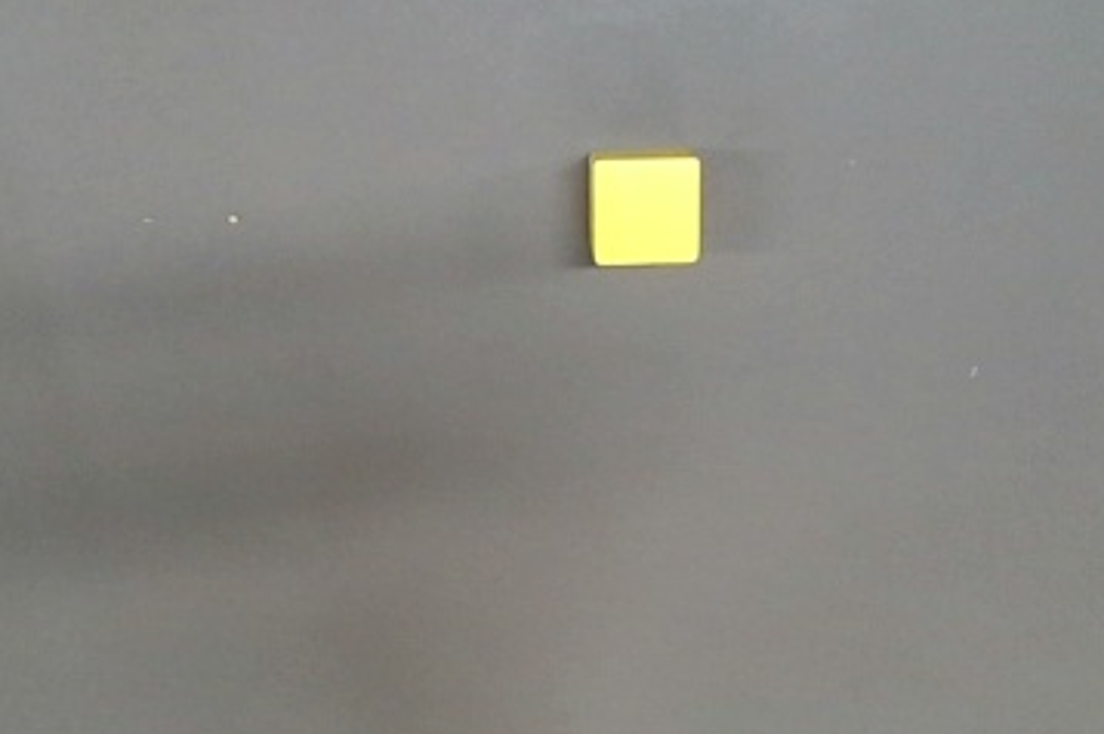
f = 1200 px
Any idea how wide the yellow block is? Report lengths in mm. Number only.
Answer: 50
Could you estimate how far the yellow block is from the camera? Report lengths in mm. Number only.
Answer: 560
